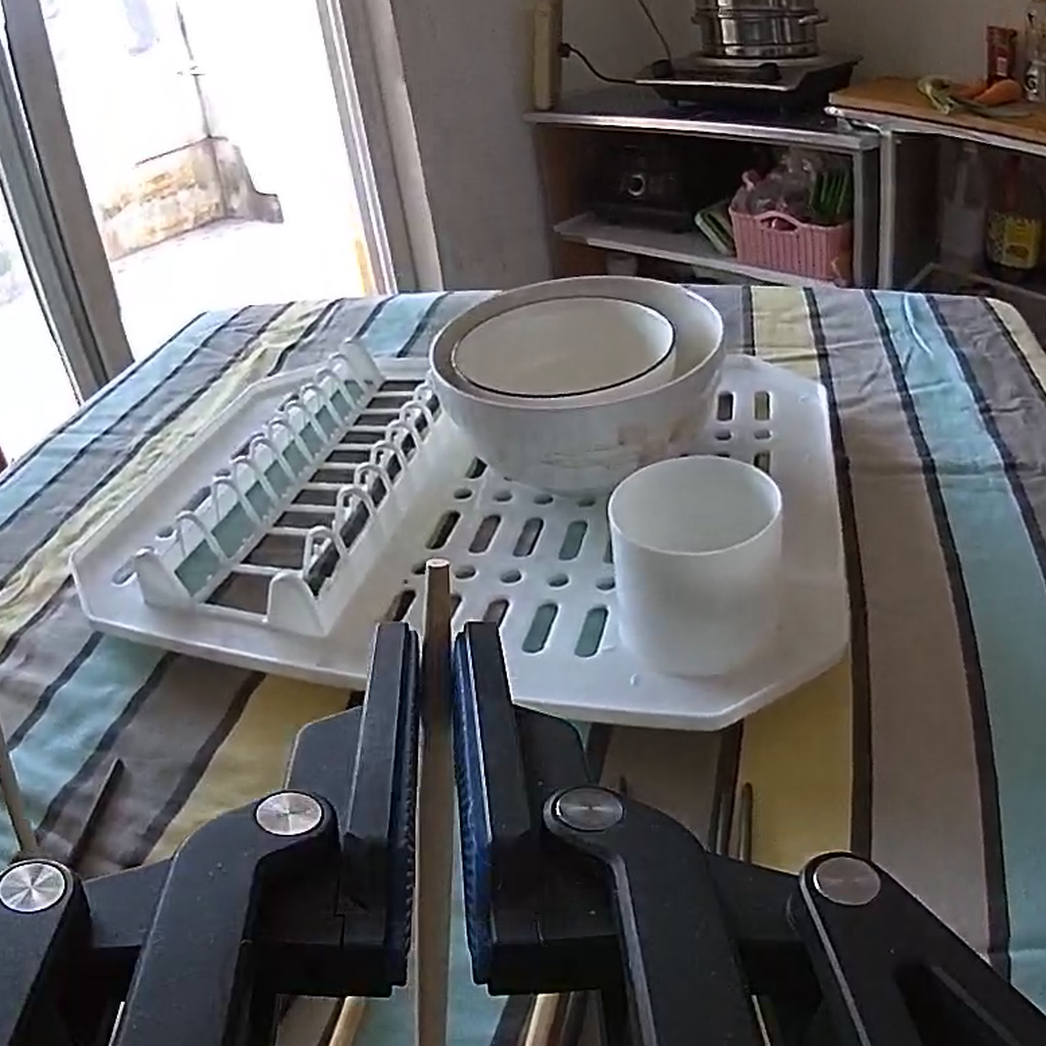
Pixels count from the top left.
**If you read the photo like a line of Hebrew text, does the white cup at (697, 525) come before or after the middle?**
before

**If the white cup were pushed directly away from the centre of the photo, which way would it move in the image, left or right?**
right

